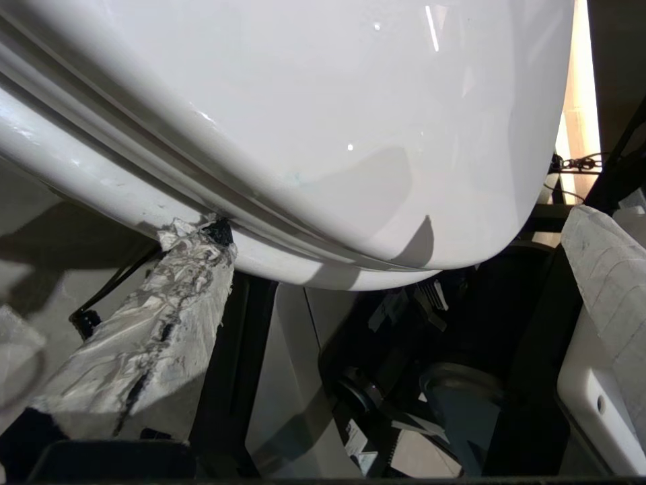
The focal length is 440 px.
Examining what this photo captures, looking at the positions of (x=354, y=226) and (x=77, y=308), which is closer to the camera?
(x=354, y=226)

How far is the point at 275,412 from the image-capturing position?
1.453 ft

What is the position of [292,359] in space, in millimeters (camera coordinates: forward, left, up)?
(432, 30, -116)

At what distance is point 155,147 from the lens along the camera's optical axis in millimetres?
114

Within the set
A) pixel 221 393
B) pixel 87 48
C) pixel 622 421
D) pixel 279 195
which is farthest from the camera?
pixel 221 393

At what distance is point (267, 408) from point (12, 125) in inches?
14.86

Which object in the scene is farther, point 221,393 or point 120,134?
point 221,393

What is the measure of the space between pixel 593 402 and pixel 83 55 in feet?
1.054

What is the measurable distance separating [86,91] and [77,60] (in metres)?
0.010

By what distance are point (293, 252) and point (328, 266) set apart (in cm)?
1.9

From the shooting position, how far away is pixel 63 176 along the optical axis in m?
0.120

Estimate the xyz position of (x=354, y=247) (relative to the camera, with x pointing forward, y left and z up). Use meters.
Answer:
(0.152, -0.011, -0.002)

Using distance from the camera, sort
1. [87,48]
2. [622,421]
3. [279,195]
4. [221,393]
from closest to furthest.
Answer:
[87,48], [279,195], [622,421], [221,393]

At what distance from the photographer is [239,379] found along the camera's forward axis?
41.9 cm

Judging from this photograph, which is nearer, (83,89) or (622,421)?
(83,89)

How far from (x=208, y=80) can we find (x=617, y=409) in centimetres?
32.4

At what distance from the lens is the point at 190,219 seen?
135 millimetres

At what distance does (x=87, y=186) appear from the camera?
123 mm

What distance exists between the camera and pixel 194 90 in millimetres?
101

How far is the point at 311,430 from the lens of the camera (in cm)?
47.8

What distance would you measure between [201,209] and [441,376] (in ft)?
1.187

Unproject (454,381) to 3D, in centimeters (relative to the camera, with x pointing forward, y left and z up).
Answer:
(41.6, -12.9, -13.7)

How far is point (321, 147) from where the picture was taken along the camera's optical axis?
0.429ft
